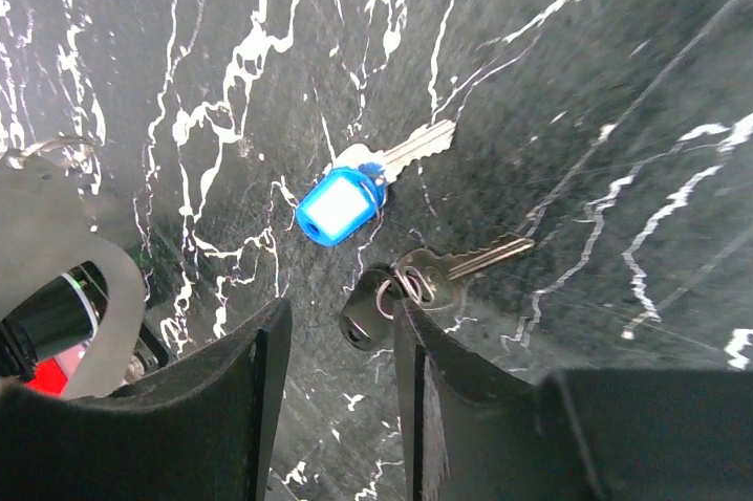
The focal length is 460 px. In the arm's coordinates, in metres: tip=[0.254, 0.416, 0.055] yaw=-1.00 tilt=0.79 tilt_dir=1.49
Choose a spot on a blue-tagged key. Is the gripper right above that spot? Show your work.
Blue-tagged key: pixel (342, 202)
Spot straight below the gripper: (399, 269)
Gap right in the image ≈ -0.020 m
Gap up in the image ≈ 0.025 m
Image right, in the arm's axes = (cos(yaw), sin(yaw)) = (cos(-1.00), sin(-1.00)) = (0.540, -0.841)
Image up, in the arm's axes = (-sin(yaw), cos(yaw)) = (0.841, 0.540)
Move = gap right × image right + gap up × image up = -0.020 × (0.540, -0.841) + 0.025 × (0.841, 0.540) = (0.010, 0.030) m
New position = tip + move = (0.254, 0.416) + (0.010, 0.030) = (0.264, 0.446) m
Distance to move = √(0.010² + 0.030²) = 0.032 m
Lined up (within 0.02 m)? 0.032 ≥ 0.02, so no
